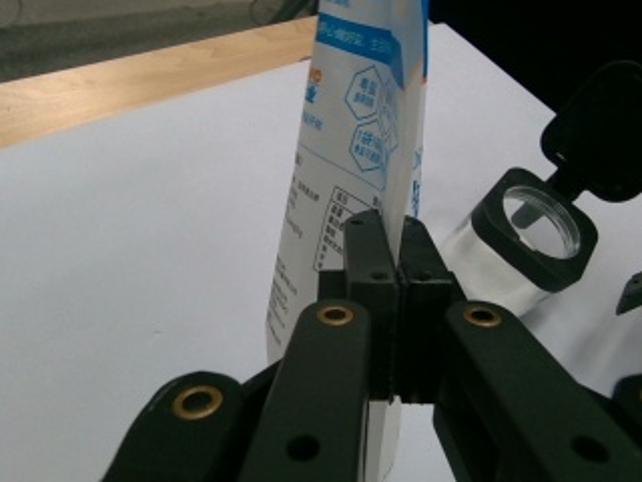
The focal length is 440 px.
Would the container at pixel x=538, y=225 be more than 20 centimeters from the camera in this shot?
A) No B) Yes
B
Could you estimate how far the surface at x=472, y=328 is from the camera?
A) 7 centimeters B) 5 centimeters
A
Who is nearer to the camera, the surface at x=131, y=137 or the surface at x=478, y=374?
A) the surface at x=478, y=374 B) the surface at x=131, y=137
A
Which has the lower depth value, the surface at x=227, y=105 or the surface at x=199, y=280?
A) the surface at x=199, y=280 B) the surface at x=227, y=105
A
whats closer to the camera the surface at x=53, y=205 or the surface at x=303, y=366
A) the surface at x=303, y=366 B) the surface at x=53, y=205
A
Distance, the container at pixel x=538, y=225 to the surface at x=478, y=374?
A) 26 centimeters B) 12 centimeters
A
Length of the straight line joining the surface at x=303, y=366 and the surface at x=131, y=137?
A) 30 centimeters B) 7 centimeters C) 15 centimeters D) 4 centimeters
A
